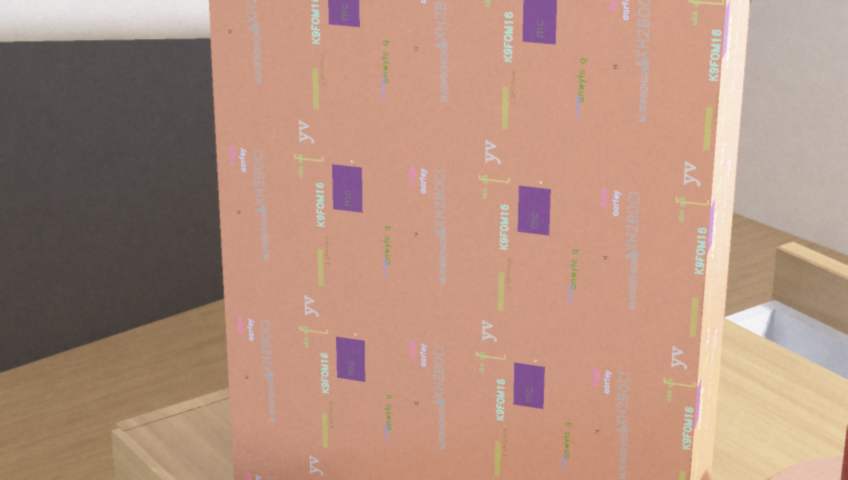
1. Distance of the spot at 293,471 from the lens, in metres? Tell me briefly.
I'd say 0.588 metres.
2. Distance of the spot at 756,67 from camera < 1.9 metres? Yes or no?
no
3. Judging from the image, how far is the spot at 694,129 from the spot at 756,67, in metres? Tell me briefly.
approx 3.952 metres
